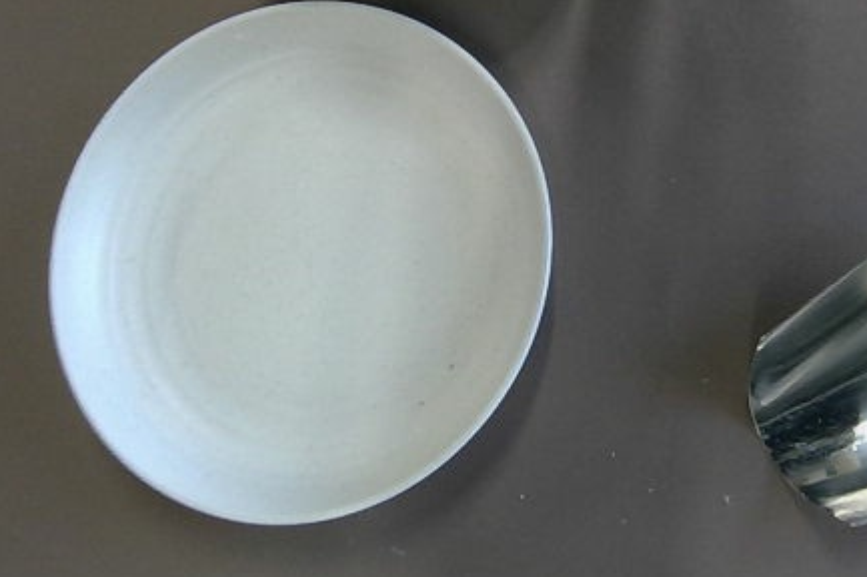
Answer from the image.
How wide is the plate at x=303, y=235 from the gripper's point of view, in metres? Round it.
0.20m

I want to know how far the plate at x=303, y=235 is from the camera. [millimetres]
380mm

